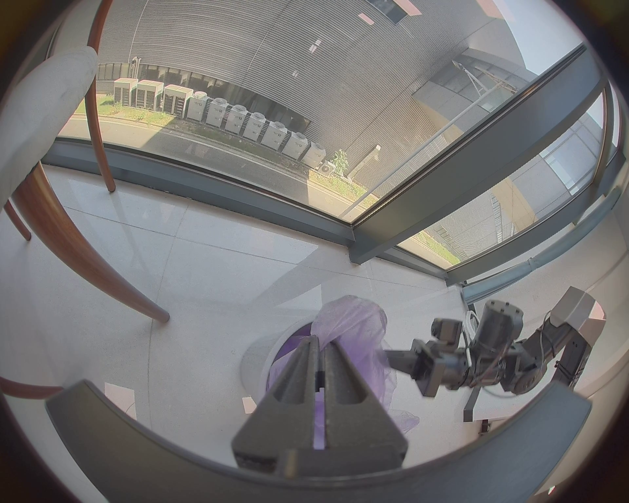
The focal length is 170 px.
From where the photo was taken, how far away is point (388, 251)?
34.05 inches

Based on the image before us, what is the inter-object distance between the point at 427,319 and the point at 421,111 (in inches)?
43.29

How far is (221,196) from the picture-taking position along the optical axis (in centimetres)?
45.0

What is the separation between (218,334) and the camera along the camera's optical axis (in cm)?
34.1

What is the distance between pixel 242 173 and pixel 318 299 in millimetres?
483

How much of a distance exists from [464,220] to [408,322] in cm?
67.0

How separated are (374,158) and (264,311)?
0.57 m

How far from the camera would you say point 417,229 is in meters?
0.52

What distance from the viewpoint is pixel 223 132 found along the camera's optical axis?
1.257ft

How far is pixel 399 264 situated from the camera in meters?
0.98

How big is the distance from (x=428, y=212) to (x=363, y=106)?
35.8 centimetres

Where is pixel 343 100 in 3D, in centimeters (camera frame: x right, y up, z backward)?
(7.3, 38.6, -34.4)

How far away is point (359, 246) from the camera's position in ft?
2.24

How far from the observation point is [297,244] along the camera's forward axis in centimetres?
60.0

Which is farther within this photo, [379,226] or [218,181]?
[379,226]

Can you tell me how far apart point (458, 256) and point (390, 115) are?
1.39 metres

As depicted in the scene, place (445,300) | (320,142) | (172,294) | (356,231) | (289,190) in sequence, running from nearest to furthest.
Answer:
(172,294) → (320,142) → (289,190) → (356,231) → (445,300)

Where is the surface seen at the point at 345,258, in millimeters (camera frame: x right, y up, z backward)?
(133, -29, -718)

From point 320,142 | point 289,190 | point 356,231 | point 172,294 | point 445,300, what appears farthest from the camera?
point 445,300

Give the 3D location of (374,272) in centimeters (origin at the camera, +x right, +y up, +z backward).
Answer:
(29.4, -10.2, -79.9)

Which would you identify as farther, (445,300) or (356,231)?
(445,300)

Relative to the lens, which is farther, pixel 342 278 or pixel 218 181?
pixel 342 278

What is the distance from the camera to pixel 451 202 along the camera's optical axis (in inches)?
15.95
